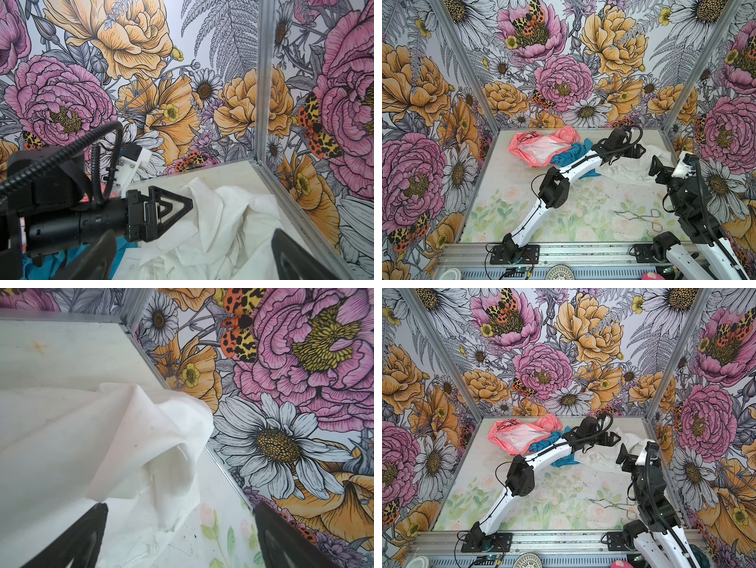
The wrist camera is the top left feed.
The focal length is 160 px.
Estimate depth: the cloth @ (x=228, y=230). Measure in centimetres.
31.4
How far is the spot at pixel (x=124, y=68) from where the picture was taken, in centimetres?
53.8
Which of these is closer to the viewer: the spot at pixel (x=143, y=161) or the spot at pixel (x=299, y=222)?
spot at pixel (x=143, y=161)
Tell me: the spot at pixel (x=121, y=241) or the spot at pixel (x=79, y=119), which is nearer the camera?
spot at pixel (x=121, y=241)
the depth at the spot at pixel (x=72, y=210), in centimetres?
19.9
